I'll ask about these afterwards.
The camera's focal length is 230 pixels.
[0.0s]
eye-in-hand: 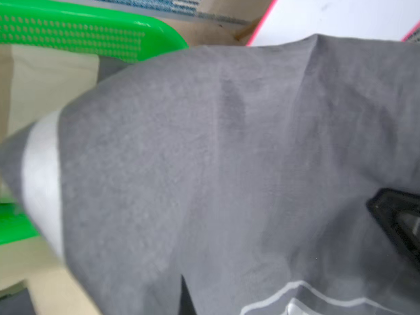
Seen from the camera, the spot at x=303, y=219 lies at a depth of 182 millimetres.
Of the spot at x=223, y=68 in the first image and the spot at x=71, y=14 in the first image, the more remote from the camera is the spot at x=71, y=14 in the first image.
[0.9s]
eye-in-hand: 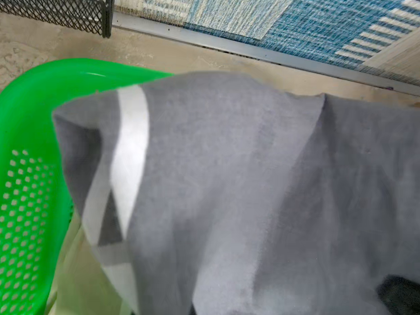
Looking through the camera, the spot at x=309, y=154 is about 159 millimetres away.
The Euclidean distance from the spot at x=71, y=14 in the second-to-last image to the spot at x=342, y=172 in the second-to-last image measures 333 millimetres.
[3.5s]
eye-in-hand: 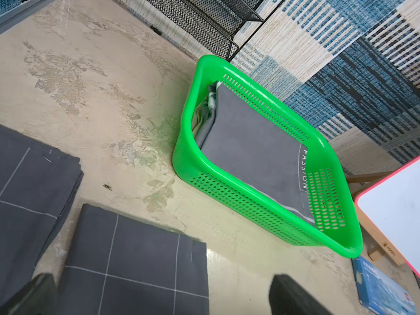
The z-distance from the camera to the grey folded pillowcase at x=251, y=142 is 444 millimetres.
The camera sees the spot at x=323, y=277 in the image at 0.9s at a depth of 152 millimetres.
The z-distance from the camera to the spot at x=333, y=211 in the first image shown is 185 millimetres.
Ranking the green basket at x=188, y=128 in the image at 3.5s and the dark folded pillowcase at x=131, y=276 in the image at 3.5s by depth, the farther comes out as the green basket.
